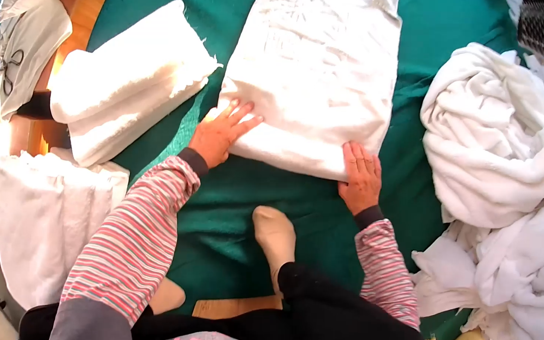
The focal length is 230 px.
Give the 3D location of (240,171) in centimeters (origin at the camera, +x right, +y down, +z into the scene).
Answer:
(-6.5, 0.3, 46.8)

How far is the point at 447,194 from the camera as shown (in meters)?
0.37

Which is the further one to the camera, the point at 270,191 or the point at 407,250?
the point at 407,250

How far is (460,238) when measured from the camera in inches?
18.32

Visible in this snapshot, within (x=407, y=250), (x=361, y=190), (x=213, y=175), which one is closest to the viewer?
(x=361, y=190)

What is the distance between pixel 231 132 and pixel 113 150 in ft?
0.88

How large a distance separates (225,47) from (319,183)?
1.187 feet

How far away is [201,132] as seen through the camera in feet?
1.26

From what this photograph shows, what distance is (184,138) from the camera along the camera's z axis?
454 mm

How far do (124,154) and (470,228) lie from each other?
87.5cm

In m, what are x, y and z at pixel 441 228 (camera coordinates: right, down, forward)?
(0.521, 0.163, 0.536)

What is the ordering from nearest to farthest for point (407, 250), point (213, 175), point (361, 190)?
point (361, 190) → point (213, 175) → point (407, 250)

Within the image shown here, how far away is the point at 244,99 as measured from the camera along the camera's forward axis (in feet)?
1.41

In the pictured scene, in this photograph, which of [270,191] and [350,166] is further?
[270,191]

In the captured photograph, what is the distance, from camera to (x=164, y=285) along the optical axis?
1.382 ft

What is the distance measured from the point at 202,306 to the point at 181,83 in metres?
0.52

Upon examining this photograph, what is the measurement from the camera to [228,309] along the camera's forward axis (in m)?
0.48

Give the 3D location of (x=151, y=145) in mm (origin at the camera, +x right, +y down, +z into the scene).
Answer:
(-262, -58, 445)

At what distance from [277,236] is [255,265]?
0.11m

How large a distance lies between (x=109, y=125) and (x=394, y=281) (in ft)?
1.96

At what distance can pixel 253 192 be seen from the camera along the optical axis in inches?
18.66

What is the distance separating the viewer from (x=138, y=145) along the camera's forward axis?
44.1 centimetres

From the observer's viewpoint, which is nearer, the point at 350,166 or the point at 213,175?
the point at 350,166
